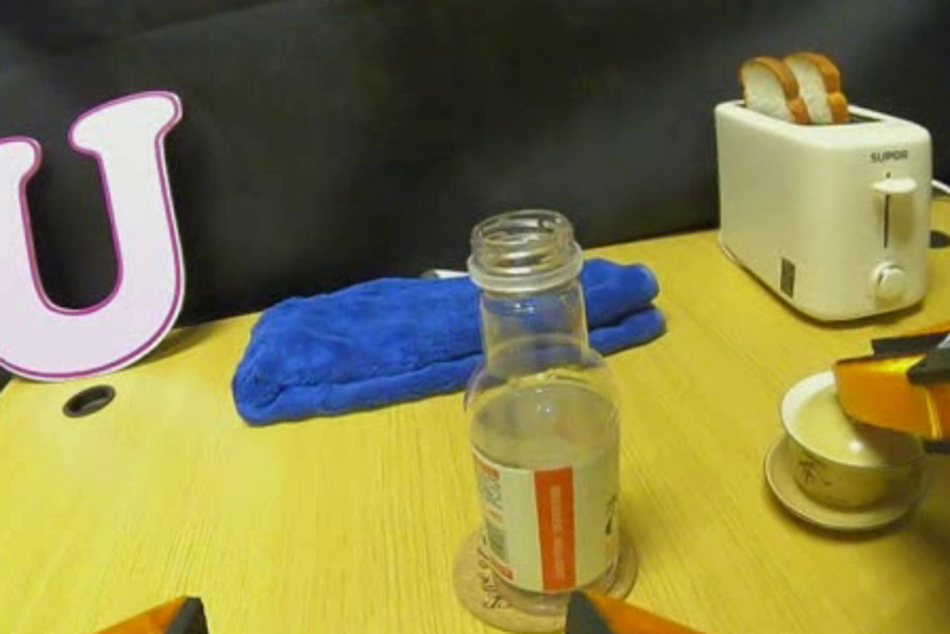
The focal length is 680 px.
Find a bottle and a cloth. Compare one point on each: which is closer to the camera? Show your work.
Bottle: pixel (543, 429), depth ≈ 22.9 cm
Cloth: pixel (384, 336), depth ≈ 52.2 cm
Comparison: 22.9 < 52.2
Answer: bottle
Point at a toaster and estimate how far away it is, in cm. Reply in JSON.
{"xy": [828, 206], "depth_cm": 40.2}
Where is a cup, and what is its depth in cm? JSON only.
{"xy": [840, 446], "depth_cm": 26.4}
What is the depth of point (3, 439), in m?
0.539
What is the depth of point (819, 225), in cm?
41.3
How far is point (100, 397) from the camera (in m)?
0.588
